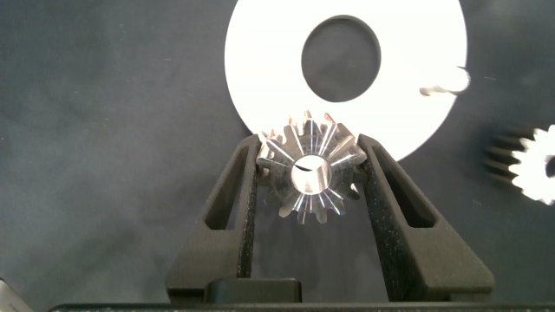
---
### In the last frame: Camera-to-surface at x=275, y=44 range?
Depth: 0.165 m.

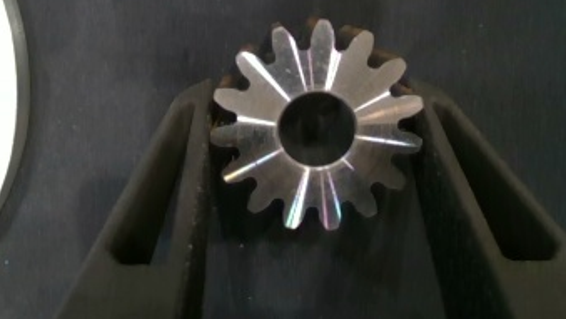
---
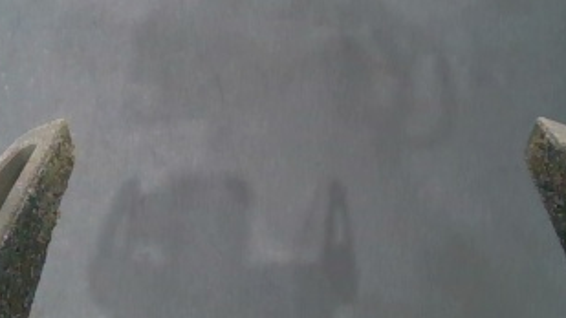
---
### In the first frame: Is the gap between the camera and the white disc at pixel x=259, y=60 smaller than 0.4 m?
Yes.

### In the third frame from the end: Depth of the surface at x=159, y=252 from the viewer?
Somewhere near 0.202 m.

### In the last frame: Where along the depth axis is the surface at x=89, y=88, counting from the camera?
0.286 m, roughly.

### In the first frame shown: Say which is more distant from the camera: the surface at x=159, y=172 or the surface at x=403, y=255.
The surface at x=159, y=172 is more distant.

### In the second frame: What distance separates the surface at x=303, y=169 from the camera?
Maybe 0.108 m.

